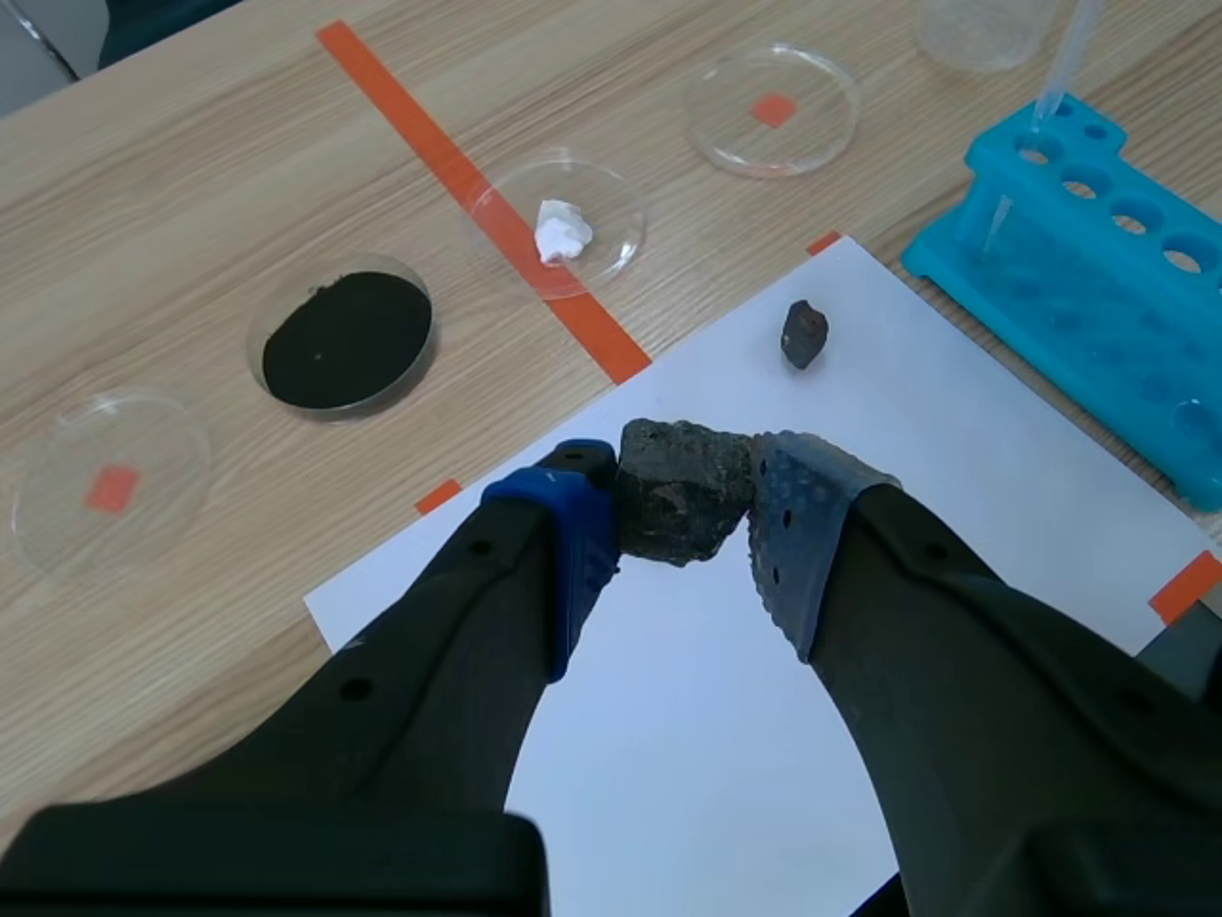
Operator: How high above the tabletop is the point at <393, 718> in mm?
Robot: About 209 mm.
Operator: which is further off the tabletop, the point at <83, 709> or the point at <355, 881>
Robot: The point at <355, 881>.
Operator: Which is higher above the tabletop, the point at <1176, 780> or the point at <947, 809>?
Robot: The point at <1176, 780>.
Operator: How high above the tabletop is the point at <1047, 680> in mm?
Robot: About 202 mm.
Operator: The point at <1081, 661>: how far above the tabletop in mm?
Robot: About 201 mm.
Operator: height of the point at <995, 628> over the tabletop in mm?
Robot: About 198 mm.
